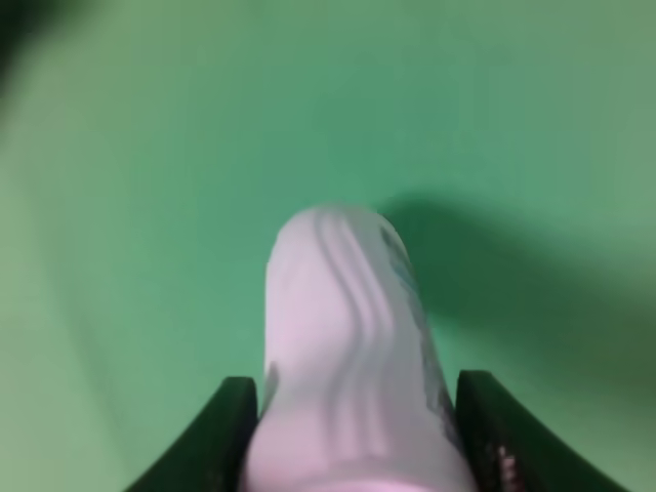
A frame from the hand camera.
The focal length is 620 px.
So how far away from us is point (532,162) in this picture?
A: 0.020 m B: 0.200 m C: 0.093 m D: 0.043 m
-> B
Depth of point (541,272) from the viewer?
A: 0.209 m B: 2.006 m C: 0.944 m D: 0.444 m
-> A
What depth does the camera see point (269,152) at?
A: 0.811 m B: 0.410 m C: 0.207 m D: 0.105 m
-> C
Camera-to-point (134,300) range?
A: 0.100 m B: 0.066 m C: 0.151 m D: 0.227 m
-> D
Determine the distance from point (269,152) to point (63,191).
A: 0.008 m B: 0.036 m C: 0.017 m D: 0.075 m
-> D
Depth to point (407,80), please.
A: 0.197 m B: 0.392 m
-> A
